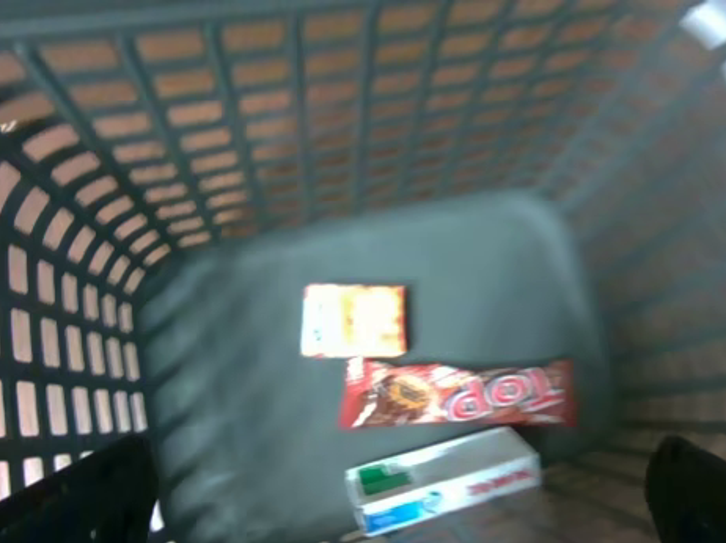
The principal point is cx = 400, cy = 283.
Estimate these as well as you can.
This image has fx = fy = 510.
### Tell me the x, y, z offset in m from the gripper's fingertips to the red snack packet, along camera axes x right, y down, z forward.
(0.007, 0.050, 0.285)

